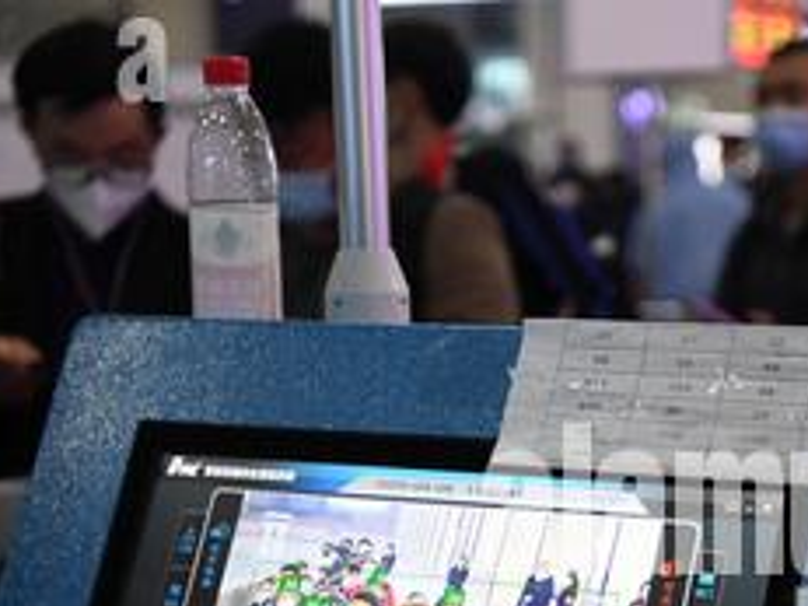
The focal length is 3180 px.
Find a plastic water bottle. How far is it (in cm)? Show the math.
Pixel: (232, 201)
Opposite edges: (225, 57), (239, 317)
Apparent size = √((239 - 225)² + (317 - 57)²) = 260 px
Physical size ≈ 22.9 cm
Distance = focal length · physical size / apparent size = 3180 · 22.9 / 260 = 280.1 cm
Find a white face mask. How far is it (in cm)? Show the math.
Pixel: (96, 197)
Opposite edges: (50, 194), (145, 197)
Apparent size = √((145 - 50)² + (197 - 194)²) = 95 px
Physical size ≈ 13.5 cm
Distance = focal length · physical size / apparent size = 3180 · 13.5 / 95 = 451.9 cm
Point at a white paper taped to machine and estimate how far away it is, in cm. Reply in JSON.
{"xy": [729, 397], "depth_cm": 246.2}
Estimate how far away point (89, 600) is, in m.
2.684
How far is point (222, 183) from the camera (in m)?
2.835
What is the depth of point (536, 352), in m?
2.558
